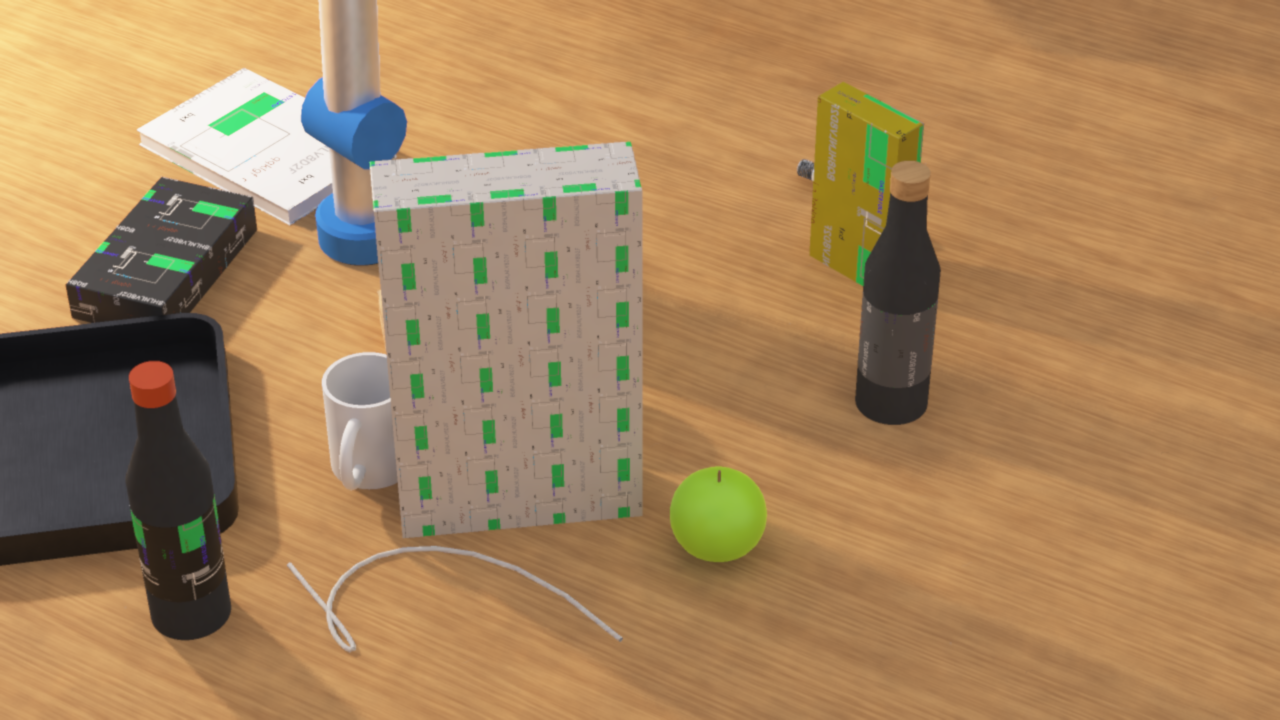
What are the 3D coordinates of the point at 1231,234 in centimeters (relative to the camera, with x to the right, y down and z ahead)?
(53.2, -11.3, 217.4)

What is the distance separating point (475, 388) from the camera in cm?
178.5

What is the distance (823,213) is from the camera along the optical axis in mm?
2108

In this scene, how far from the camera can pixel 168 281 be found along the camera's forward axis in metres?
2.061

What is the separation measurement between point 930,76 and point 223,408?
32.22 inches

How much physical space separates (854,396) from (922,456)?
0.089 meters

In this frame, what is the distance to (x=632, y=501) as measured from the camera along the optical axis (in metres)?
1.879

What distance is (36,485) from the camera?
191.5 cm

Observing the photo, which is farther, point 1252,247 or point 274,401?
point 1252,247

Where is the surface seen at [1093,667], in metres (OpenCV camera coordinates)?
(0.331, 0.225, 1.767)

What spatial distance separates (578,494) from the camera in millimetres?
1867

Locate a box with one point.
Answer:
(513, 335)

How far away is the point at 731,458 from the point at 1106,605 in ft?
1.058

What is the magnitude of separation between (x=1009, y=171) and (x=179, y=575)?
906 mm

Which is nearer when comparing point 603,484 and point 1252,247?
point 603,484

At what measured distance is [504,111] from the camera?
2.328 metres

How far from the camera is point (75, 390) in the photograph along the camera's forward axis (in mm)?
2005

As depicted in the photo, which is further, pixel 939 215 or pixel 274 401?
pixel 939 215
